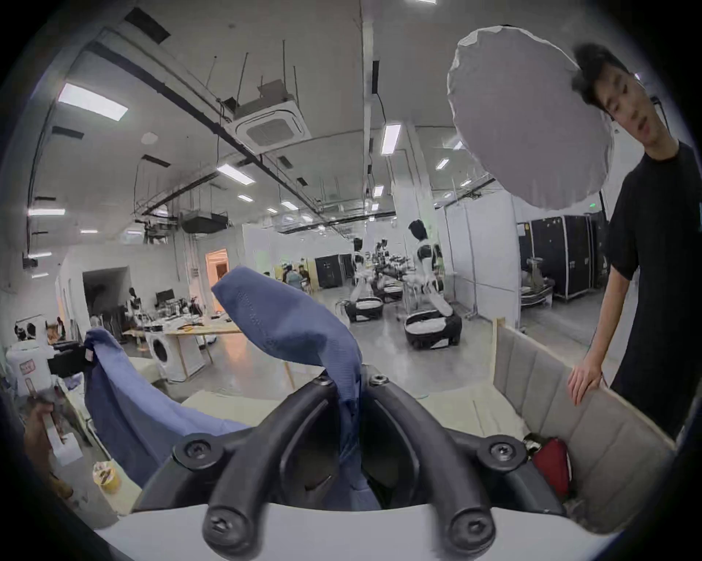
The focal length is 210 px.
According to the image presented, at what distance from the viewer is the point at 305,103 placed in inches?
142.56

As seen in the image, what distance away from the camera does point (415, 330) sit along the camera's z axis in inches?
92.68

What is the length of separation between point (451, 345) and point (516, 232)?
5.162ft

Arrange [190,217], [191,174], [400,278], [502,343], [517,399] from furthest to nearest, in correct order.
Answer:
[190,217] → [191,174] → [400,278] → [502,343] → [517,399]

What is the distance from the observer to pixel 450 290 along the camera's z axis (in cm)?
398.5

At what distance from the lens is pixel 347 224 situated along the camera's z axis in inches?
310.48

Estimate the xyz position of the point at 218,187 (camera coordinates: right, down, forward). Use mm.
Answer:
(-4993, -3484, 6248)

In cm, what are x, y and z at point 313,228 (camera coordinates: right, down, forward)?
(-147.4, -204.0, 779.0)

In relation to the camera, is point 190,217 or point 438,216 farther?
point 190,217

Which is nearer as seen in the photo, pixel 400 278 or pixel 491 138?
pixel 491 138

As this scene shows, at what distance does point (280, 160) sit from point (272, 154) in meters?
0.46

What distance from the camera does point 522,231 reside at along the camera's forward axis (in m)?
3.19

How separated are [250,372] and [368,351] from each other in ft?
5.40

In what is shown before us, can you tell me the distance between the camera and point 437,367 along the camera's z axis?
1928mm

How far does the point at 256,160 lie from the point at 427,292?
415.9 centimetres

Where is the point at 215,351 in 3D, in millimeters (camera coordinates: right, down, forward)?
(-2578, 1340, 3256)

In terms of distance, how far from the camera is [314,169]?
7.08 metres

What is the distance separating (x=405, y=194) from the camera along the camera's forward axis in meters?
5.42

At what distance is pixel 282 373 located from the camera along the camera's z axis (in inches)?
92.61

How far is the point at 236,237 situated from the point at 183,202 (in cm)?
256.6

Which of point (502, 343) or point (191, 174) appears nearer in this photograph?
point (502, 343)

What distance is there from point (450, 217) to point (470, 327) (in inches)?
78.25

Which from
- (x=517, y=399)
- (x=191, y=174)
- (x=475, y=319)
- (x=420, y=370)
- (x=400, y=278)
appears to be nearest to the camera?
(x=517, y=399)
